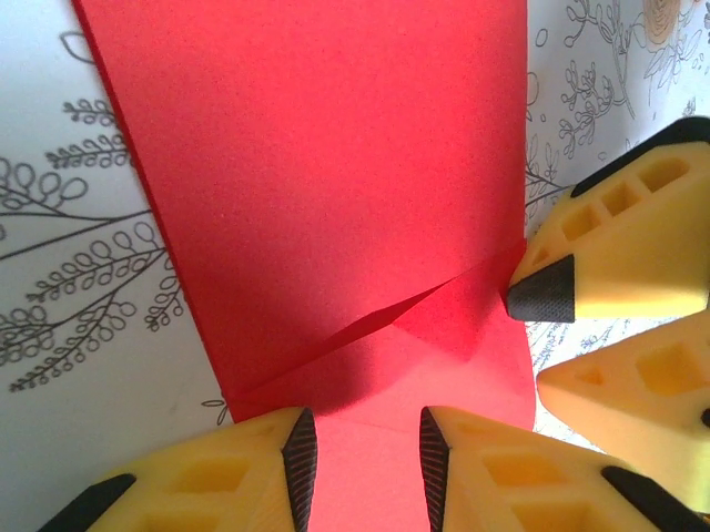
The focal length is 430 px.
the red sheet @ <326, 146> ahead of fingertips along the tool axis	0.6 inches
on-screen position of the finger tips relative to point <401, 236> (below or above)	below
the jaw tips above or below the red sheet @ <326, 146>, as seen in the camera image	below
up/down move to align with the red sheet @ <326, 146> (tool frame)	2.2 inches up
